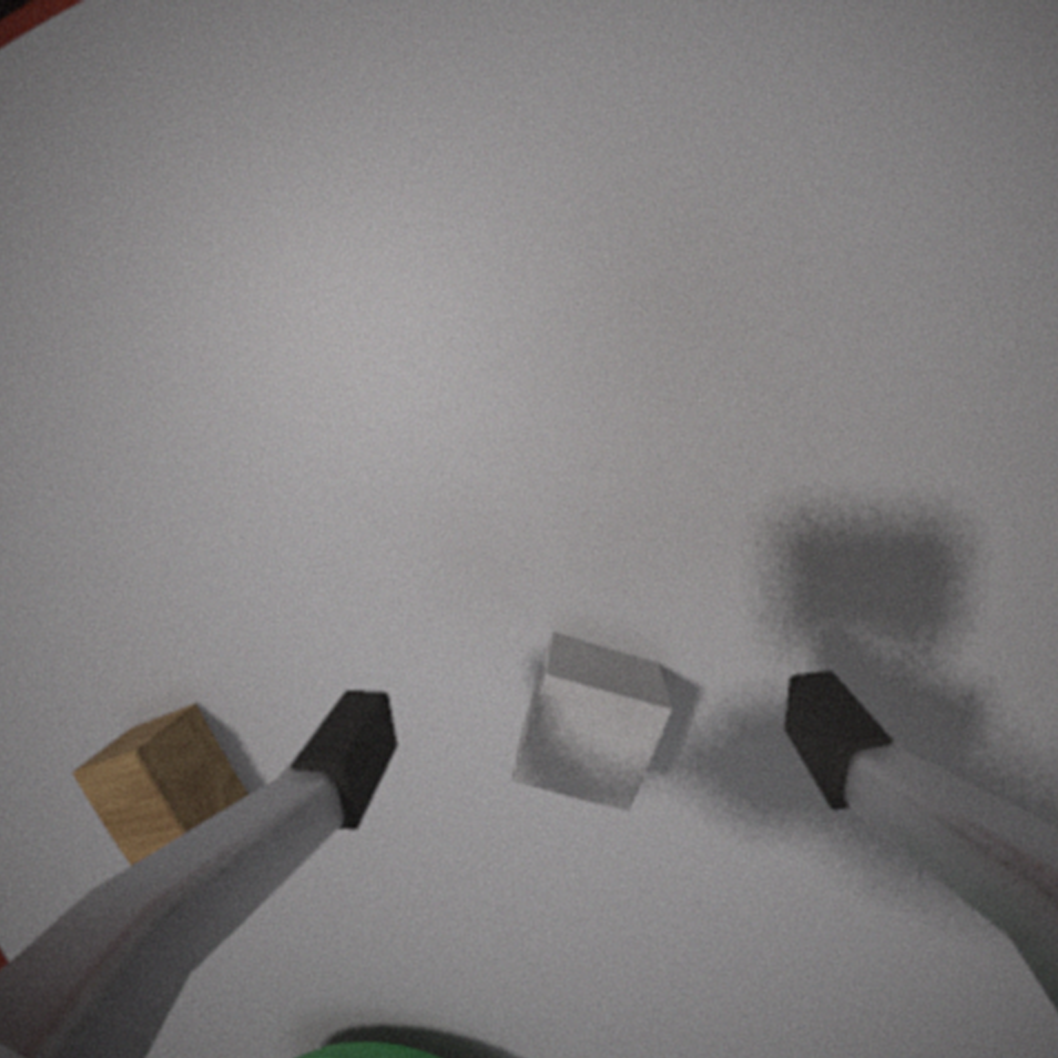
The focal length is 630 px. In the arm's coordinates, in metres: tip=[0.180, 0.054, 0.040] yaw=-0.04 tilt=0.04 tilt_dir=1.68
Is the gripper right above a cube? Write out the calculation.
Cube: pixel (158, 781)
Where the gripper would land: (587, 609)
Offset right in the picture ~ -0.136 m
Offset up in the picture ~ -0.045 m
Picture right, in the arm's axes = (cos(yaw), sin(yaw)) = (cos(-0.04), sin(-0.04)) = (0.999, -0.040)
Picture up, in the arm's axes = (-sin(yaw), cos(yaw)) = (0.040, 0.999)
Move = offset right * picture right + offset up * picture up = -0.136 * (0.999, -0.040) + (-0.045) * (0.040, 0.999) = (-0.138, -0.040) m
Goal = tip + move = (0.180, 0.054) + (-0.138, -0.040) = (0.042, 0.014) m
Length of the move = sqrt((-0.138)**2 + (-0.040)**2) = 0.144 m
Lined up (within 0.02 m)? 0.144 >= 0.02, so no
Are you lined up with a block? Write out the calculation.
Block: pixel (591, 724)
Where the gripper would land: (587, 609)
Offset right in the picture ~ 0.000 m
Offset up in the picture ~ -0.021 m
Picture right, in the arm's axes = (cos(yaw), sin(yaw)) = (cos(-0.04), sin(-0.04)) = (0.999, -0.040)
Picture up, in the arm's axes = (-sin(yaw), cos(yaw)) = (0.040, 0.999)
Move = offset right * picture right + offset up * picture up = 0.000 * (0.999, -0.040) + (-0.021) * (0.040, 0.999) = (-0.001, -0.021) m
Goal = tip + move = (0.180, 0.054) + (-0.001, -0.021) = (0.179, 0.033) m
Length of the move = sqrt((-0.001)**2 + (-0.021)**2) = 0.021 m
Lined up (within 0.02 m)? 0.021 >= 0.02, so no
